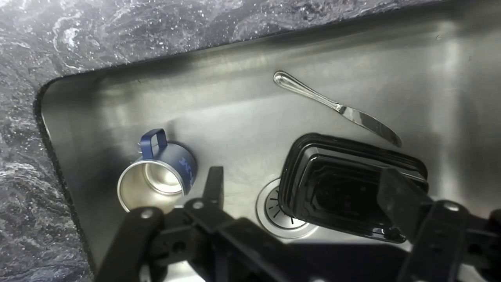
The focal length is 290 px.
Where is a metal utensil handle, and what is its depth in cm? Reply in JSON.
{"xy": [284, 79], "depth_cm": 42.4}
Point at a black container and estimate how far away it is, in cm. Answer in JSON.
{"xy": [333, 165], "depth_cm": 41.7}
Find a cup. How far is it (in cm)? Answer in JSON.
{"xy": [157, 178], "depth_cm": 46.8}
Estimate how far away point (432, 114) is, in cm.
42.3
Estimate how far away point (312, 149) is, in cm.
43.2
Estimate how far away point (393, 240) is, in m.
0.43
